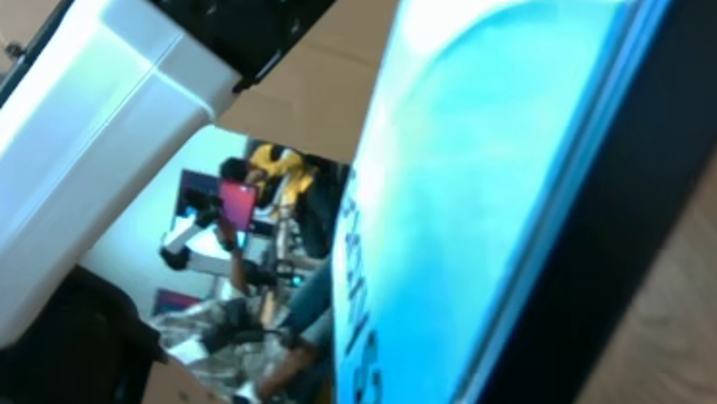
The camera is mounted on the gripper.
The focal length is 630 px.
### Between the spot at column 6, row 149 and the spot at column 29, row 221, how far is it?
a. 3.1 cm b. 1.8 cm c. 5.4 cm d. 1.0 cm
a.

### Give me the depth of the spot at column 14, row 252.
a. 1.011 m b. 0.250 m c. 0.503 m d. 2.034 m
b.

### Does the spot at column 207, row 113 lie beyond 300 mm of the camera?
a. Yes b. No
b.

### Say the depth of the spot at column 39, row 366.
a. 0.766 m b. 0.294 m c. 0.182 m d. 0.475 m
b.

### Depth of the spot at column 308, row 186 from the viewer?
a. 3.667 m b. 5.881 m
a.

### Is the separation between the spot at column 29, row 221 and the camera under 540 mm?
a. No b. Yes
b.

